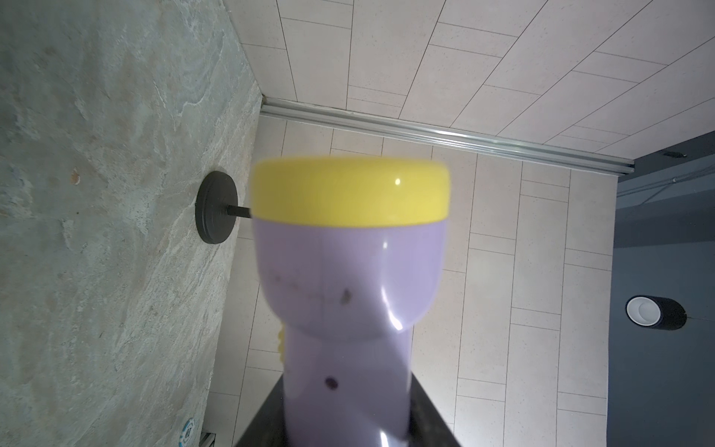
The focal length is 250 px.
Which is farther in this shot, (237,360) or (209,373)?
(237,360)

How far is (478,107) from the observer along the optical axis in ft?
1.759

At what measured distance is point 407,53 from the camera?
1.435 ft

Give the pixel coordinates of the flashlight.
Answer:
(348,271)

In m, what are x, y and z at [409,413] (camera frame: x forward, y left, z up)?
(0.075, -0.019, -0.050)

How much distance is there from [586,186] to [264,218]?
0.890 metres

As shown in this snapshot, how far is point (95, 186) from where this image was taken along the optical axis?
216 millimetres

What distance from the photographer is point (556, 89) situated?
465 mm

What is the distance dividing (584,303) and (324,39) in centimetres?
82.4

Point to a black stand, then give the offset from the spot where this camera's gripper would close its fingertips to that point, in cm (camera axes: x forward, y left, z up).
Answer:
(214, 207), offset (29.7, 20.8, 9.0)

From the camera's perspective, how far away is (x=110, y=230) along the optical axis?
0.771ft

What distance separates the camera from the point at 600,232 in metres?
0.648

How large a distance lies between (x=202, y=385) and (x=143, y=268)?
28.6cm

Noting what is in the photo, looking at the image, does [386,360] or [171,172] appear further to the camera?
[171,172]

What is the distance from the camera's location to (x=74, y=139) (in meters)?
0.194

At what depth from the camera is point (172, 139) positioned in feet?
0.986

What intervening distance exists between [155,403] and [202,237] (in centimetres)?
21.5

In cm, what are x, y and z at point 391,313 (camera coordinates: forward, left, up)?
(6.2, -1.1, -1.8)

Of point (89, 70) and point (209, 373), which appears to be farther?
point (209, 373)
